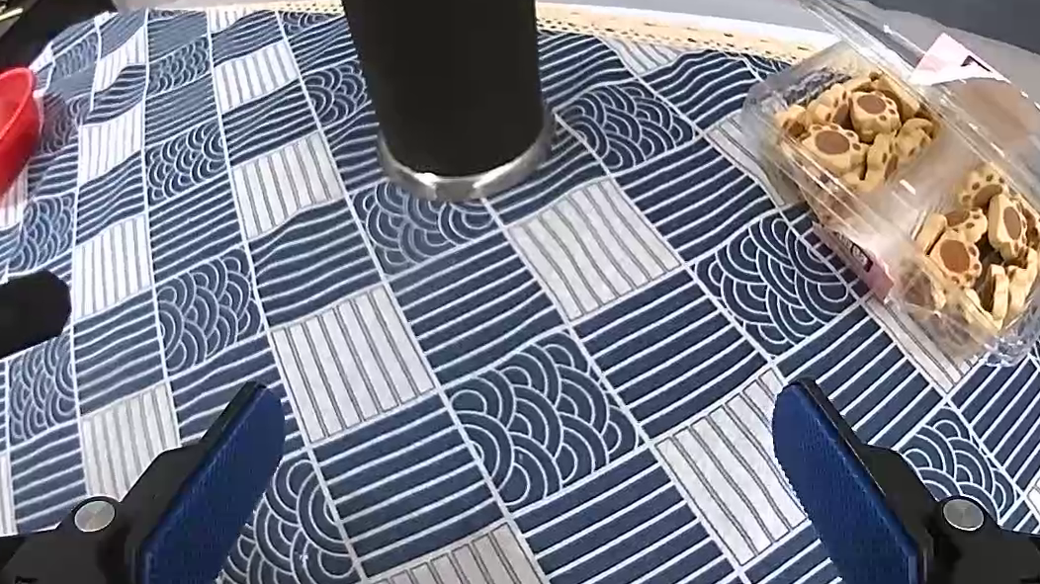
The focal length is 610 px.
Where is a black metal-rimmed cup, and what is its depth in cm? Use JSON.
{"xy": [442, 26], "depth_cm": 28.2}
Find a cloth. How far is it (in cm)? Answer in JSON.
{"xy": [524, 574], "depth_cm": 23.1}
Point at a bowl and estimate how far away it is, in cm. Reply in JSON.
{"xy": [8, 151], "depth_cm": 40.8}
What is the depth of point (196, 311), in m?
0.331
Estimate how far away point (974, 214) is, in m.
0.291
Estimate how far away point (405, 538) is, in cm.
24.5
